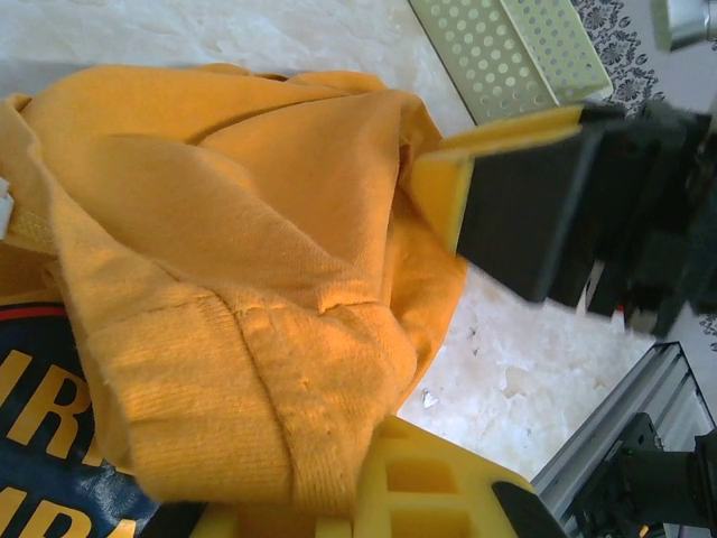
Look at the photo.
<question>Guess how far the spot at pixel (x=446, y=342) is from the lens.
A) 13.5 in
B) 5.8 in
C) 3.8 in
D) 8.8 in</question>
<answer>A</answer>
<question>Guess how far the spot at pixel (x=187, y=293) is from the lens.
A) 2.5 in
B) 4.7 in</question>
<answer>A</answer>
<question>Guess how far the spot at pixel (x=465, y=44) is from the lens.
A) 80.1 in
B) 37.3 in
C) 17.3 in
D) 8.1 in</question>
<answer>C</answer>
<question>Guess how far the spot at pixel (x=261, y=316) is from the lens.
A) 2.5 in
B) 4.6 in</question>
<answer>A</answer>
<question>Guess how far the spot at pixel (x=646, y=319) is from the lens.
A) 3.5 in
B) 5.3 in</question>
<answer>B</answer>
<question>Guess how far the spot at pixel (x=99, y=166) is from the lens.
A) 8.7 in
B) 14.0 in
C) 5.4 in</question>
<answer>C</answer>
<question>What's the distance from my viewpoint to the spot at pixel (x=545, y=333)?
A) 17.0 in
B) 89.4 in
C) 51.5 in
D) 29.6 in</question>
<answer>A</answer>
